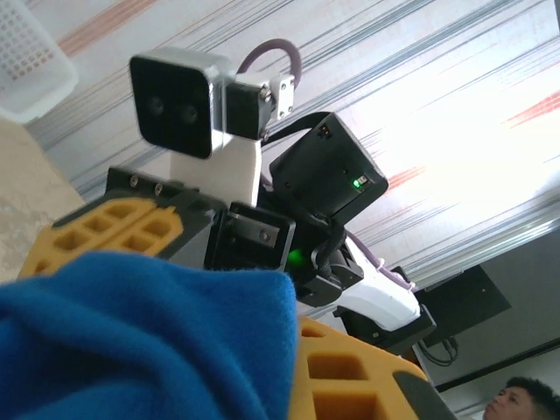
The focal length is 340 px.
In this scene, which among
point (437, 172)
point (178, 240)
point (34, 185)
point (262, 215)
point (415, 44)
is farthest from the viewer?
point (437, 172)

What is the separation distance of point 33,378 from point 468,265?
93.8 centimetres

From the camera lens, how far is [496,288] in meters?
0.84

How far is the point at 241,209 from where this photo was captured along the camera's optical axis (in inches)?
6.79

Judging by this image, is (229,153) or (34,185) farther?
(34,185)

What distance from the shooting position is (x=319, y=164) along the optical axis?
8.56 inches

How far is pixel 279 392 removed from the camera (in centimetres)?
5.7

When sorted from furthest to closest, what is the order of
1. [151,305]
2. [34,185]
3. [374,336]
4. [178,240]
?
[34,185], [374,336], [178,240], [151,305]

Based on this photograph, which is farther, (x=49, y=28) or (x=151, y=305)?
(x=49, y=28)

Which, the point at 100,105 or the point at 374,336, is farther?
the point at 100,105

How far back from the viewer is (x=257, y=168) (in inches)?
6.83

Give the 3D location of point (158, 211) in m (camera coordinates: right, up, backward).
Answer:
(-0.051, -0.002, -0.146)

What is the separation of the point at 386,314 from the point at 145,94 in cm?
37.1

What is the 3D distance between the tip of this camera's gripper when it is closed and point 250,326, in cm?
3.7

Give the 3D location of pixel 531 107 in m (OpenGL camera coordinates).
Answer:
(0.524, 0.207, -0.692)

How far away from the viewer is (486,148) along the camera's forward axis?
720mm

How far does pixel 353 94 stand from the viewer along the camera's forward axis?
662mm

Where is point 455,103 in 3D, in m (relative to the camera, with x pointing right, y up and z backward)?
(0.360, 0.209, -0.680)

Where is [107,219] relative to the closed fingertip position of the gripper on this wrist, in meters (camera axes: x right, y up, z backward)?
(-0.069, 0.030, -0.043)

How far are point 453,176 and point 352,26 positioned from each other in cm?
38.2

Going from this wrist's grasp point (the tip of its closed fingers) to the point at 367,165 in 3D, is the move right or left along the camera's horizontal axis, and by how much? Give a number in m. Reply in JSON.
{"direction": "right", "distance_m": 0.056}

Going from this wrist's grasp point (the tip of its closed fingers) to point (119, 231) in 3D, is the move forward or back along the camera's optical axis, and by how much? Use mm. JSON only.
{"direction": "forward", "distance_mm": 37}

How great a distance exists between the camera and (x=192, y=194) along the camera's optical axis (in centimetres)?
16.3

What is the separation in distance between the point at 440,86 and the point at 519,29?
167 mm

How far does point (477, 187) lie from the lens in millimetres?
754

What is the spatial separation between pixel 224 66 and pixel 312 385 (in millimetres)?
129

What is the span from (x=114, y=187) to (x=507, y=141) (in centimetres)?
80.2
